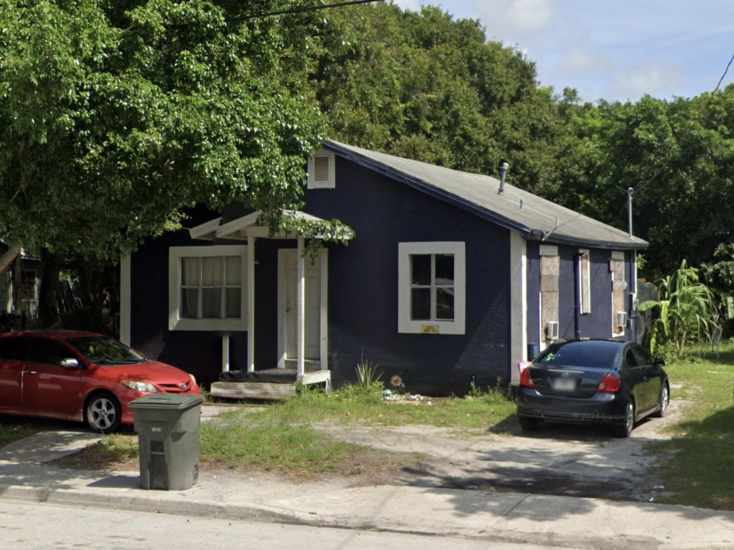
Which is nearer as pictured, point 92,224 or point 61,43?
point 61,43

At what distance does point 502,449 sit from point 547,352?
1881 mm

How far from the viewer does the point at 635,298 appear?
76.0ft

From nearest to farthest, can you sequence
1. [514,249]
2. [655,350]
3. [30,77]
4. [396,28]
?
[30,77], [514,249], [655,350], [396,28]

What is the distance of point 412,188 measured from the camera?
54.1 feet

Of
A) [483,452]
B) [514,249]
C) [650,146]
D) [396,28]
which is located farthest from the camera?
[396,28]

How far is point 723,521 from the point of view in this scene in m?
8.25

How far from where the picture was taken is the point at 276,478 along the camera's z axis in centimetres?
1038

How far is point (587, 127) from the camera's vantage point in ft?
135

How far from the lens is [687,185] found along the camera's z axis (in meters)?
27.5

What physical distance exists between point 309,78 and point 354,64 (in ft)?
4.98

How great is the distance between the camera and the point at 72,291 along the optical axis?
28.3 m

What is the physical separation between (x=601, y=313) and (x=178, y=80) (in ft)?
40.6

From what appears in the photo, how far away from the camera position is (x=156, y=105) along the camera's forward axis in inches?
424

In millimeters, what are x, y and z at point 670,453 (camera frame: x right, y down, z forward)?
(3963, 2326, 11544)

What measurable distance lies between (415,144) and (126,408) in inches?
902

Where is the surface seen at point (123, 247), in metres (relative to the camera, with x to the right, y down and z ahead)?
(-3.42, -0.39, 12.53)

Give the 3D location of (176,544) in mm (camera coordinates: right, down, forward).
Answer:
(-1654, 2350, 7779)

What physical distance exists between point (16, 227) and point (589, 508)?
7.32 metres

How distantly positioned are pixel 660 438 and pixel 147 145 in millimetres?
8134

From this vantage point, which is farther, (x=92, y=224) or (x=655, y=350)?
(x=655, y=350)

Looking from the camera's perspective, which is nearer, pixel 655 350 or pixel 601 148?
pixel 655 350

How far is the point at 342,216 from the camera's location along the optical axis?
56.5 ft
